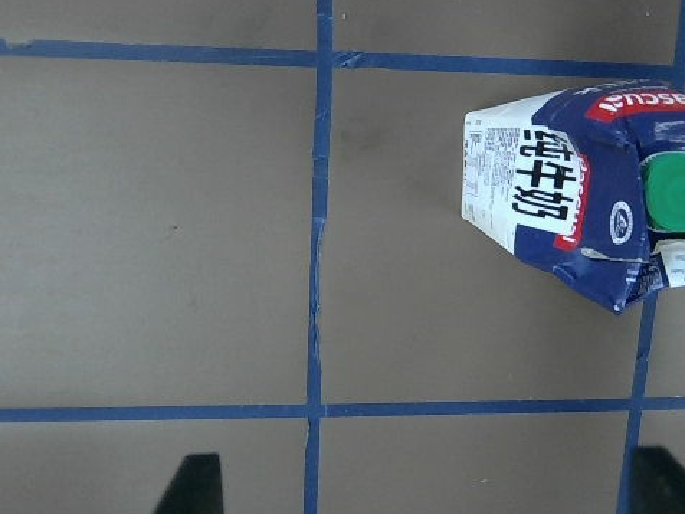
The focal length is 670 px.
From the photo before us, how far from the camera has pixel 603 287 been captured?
0.267 meters

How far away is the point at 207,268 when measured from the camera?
0.446 m

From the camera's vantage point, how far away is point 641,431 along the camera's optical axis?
1.639 feet

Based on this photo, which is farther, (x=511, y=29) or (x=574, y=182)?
(x=511, y=29)

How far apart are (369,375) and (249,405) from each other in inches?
3.35

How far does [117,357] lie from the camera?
45.7 centimetres

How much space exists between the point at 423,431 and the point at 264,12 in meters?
0.306

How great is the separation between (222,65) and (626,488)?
42.7cm

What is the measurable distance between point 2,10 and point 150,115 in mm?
103

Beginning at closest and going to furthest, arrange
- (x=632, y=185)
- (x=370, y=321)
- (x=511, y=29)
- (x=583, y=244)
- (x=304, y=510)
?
(x=632, y=185)
(x=583, y=244)
(x=511, y=29)
(x=370, y=321)
(x=304, y=510)

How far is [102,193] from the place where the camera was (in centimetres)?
42.9

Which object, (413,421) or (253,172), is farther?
(413,421)

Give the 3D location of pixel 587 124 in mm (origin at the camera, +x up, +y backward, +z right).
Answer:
(56, -277, 104)

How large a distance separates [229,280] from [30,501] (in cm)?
21.0

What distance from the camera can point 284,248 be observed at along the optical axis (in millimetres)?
446

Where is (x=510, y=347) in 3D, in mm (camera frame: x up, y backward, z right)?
(-64, -475, 119)

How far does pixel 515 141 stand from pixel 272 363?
0.744 feet

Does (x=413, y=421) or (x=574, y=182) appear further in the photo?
(x=413, y=421)

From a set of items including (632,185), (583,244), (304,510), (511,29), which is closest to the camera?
(632,185)

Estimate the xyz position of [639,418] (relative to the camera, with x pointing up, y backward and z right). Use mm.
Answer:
(-120, -497, 222)

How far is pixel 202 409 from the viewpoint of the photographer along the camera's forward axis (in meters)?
0.470

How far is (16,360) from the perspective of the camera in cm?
45.3

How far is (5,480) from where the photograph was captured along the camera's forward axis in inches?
18.66
